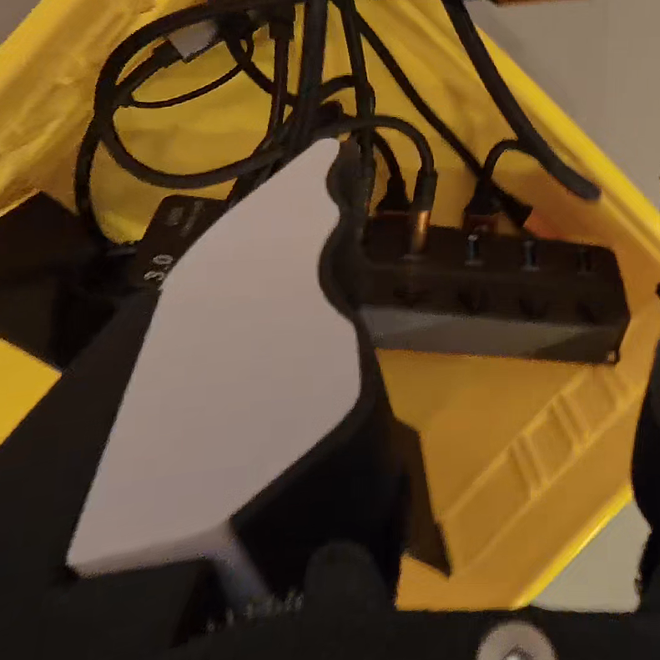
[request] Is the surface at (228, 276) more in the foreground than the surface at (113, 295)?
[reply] Yes.
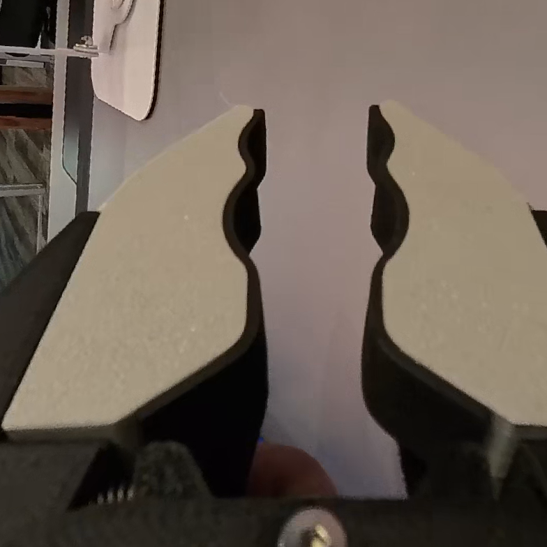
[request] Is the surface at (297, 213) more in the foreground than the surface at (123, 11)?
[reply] Yes.
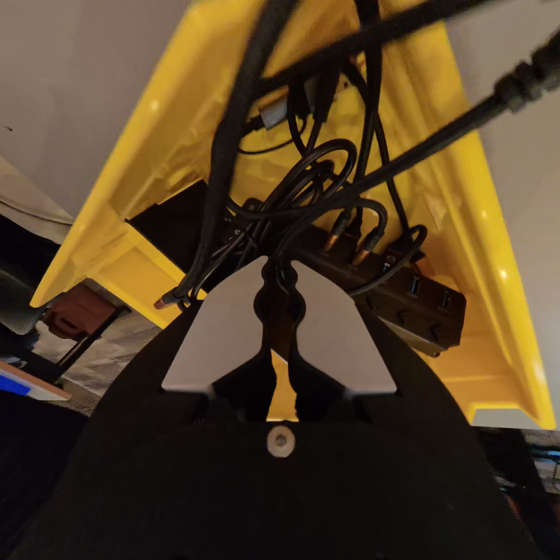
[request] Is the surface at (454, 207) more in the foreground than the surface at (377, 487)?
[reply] No.
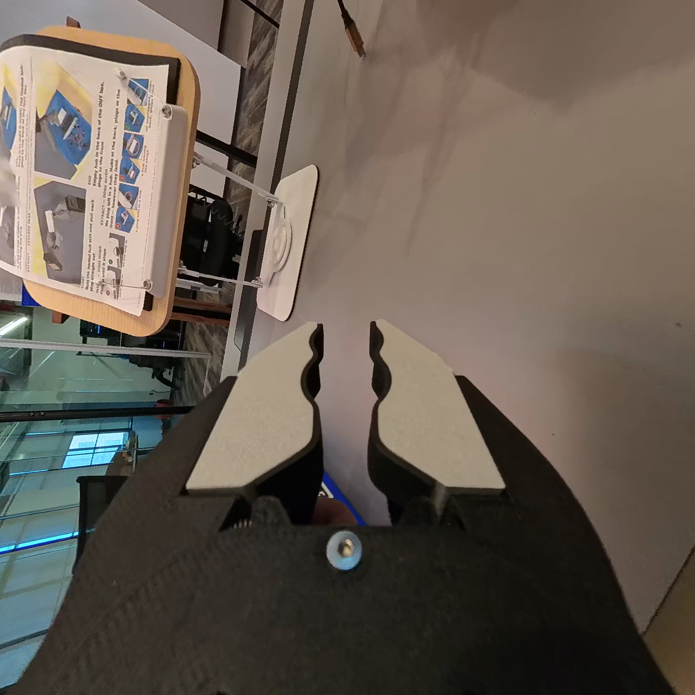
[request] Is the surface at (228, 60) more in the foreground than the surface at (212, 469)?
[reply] No.
